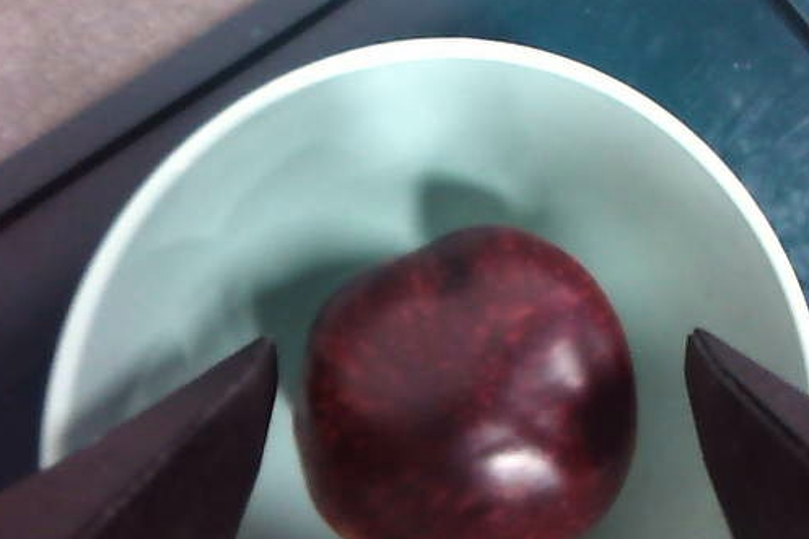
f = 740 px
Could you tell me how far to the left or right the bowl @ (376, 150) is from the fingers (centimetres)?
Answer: left: 2
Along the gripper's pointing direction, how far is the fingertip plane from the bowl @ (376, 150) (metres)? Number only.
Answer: 0.04
